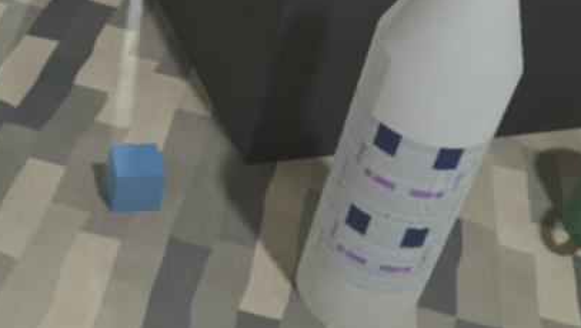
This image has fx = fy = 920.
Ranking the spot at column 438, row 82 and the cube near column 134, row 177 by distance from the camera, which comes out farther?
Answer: the cube near column 134, row 177
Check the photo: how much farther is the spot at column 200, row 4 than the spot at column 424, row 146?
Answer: 23.7 centimeters
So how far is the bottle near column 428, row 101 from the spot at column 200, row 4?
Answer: 30.2 centimeters
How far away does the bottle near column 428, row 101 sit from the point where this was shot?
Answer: 44.9 centimeters
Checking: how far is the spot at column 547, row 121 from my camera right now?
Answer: 76.1 centimeters
